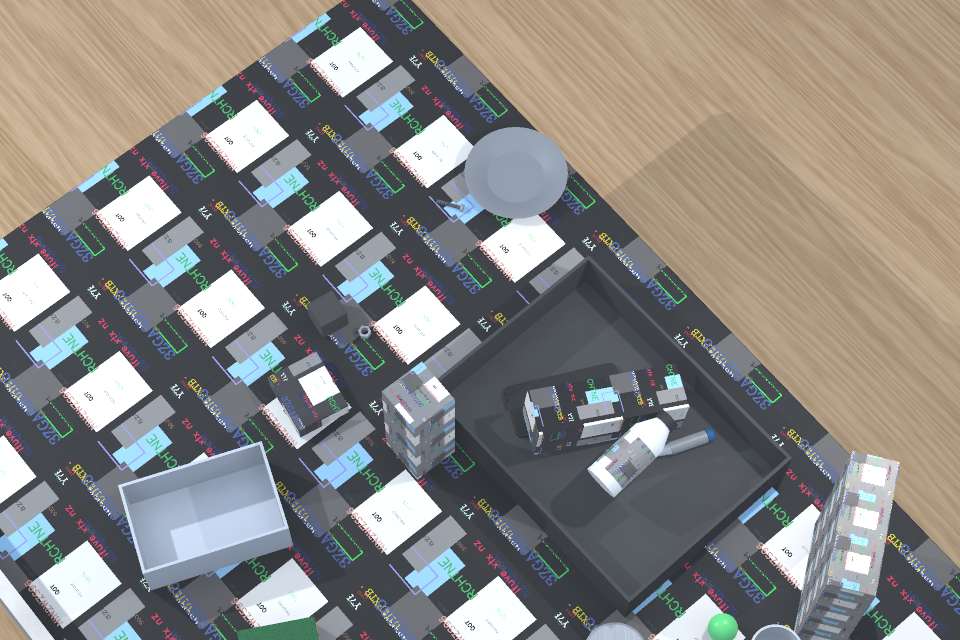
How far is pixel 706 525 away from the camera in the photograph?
2783mm

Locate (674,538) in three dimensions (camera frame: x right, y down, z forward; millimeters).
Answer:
(263, 295, 2775)

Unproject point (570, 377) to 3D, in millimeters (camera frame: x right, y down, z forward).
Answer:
(126, 80, 2859)

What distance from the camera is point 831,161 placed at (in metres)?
3.726

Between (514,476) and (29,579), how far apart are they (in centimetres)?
66.3

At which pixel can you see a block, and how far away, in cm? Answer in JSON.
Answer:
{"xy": [327, 314], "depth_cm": 286.1}

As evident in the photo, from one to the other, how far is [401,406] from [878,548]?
62.7cm

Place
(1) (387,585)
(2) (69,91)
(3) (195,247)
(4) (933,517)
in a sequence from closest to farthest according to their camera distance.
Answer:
(1) (387,585) < (3) (195,247) < (4) (933,517) < (2) (69,91)

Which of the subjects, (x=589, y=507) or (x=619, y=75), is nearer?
(x=589, y=507)

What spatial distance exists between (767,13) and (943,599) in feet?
4.780

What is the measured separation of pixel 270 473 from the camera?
273.0cm

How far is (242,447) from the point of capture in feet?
9.003

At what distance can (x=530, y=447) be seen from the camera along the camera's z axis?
2.826m

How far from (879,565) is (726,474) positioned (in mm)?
387

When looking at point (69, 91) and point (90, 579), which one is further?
point (69, 91)

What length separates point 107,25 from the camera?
3.828m

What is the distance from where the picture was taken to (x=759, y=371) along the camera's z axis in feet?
9.439

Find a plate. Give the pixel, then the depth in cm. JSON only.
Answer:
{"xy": [516, 172], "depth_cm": 299.5}

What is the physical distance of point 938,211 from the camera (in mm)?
3687
